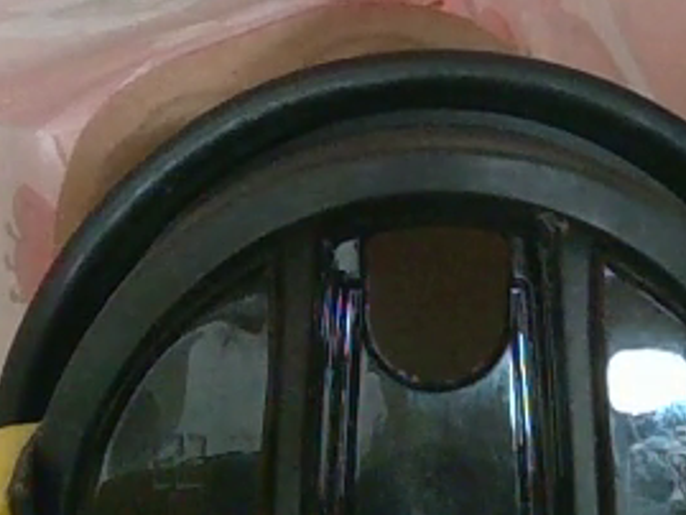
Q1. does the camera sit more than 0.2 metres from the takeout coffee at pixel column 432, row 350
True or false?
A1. False

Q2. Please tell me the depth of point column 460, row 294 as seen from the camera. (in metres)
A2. That's 0.086 metres.

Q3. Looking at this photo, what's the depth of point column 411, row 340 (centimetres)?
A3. I'd say 8.6 centimetres.

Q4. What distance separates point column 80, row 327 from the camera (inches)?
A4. It's about 3.8 inches away.

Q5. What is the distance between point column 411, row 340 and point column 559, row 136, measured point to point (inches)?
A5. About 0.9 inches.

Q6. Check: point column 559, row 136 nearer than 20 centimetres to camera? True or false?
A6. True

